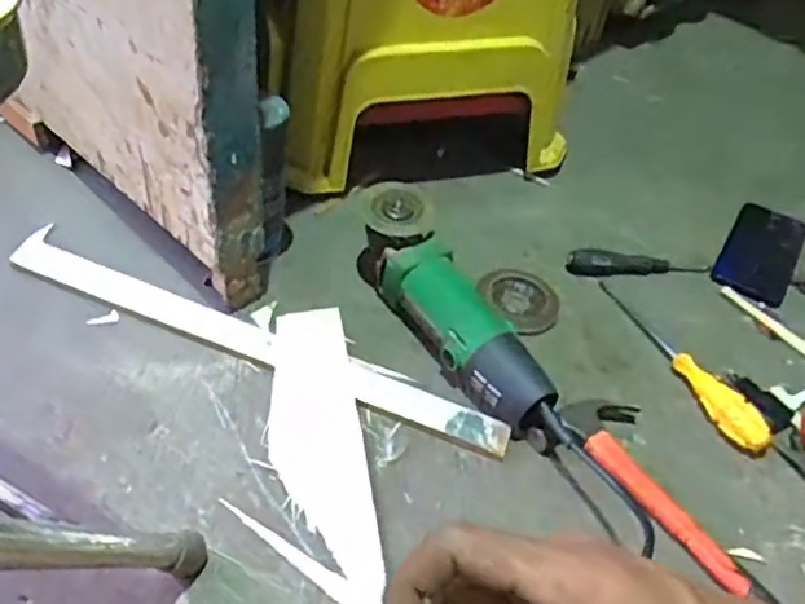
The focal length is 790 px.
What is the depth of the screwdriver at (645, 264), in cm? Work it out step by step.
Edges: (566, 261), (709, 272)
Actual span across the line of sight ≈ 15.2 cm
Span in pixels = √((709 − 566)² + (272 − 261)²) = 143 px
Depth = focal length × actual span / span in pixels = 790 × 15.2 / 143 = 84.0 cm
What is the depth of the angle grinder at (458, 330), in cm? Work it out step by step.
Edges: (371, 189), (546, 446)
Actual span across the line of sight ≈ 28.4 cm
Span in pixels = √((546 − 371)² + (446 − 189)²) = 311 px
Depth = focal length × actual span / span in pixels = 790 × 28.4 / 311 = 72.1 cm
